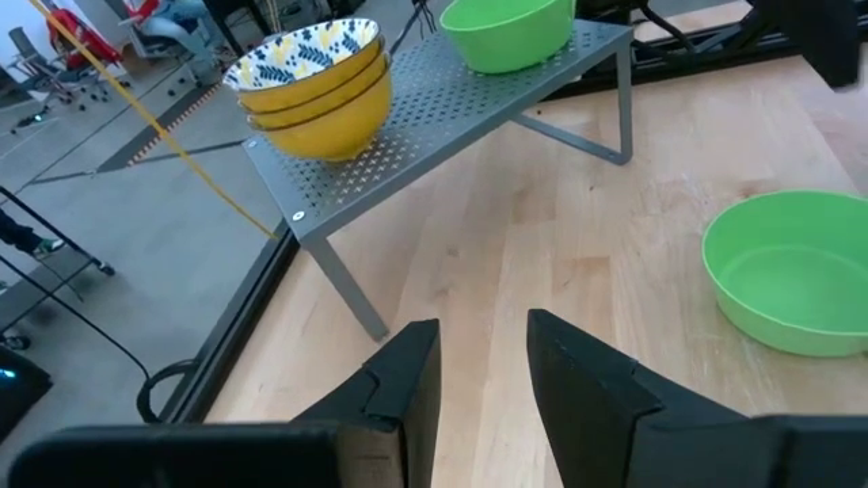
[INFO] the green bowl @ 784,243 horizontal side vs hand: Right.
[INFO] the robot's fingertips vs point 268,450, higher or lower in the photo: Higher.
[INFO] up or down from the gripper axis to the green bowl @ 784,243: Down.
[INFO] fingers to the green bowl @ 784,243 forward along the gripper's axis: 0.203 metres.
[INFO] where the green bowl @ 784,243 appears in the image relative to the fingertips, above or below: Above.
